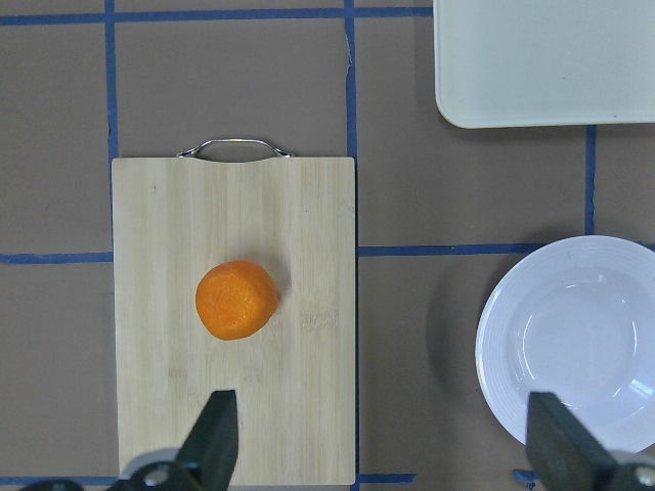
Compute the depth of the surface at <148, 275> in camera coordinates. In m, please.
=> 0.475 meters.
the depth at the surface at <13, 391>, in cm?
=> 49.8 centimeters.
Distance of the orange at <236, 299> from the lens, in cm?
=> 41.8 centimeters.
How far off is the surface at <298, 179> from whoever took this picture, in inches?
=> 18.5 inches.
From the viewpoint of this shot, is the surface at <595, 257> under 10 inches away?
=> No.
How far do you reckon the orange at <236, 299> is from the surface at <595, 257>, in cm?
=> 34.1 centimeters.
